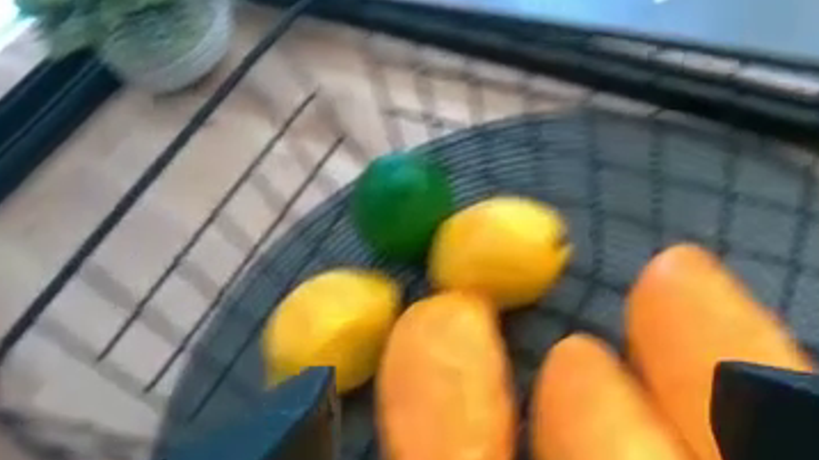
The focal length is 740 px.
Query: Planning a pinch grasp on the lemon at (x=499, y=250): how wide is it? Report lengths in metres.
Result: 0.060 m.
